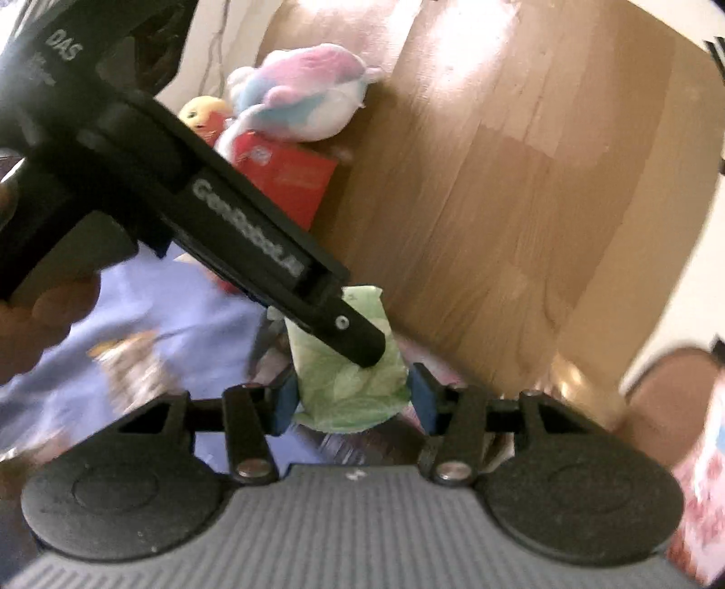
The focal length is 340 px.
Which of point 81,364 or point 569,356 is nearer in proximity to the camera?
point 81,364

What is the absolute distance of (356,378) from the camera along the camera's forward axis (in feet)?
0.427

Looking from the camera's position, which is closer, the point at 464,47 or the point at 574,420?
the point at 574,420

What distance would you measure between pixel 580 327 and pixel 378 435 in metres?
0.232

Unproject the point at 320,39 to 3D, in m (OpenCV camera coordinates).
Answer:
(-0.058, -0.426, 0.452)

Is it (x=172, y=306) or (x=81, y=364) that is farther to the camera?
(x=172, y=306)

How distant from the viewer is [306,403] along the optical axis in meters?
0.127

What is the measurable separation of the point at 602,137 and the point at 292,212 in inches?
14.29

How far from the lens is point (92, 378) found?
0.196 meters

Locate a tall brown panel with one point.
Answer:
[521, 181]

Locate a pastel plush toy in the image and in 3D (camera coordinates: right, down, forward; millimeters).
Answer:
(308, 91), at (-50, -216, 317)

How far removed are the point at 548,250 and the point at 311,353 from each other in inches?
11.02

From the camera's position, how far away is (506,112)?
0.304 meters

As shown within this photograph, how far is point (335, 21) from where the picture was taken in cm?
43.3

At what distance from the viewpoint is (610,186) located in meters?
0.249

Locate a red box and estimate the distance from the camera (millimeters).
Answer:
[290, 176], 363 millimeters

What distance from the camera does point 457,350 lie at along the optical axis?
0.379 m

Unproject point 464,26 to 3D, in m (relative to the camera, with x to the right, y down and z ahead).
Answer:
(0.140, -0.335, 0.313)

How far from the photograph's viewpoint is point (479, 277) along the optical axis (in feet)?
1.160

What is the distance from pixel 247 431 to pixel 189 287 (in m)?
0.338
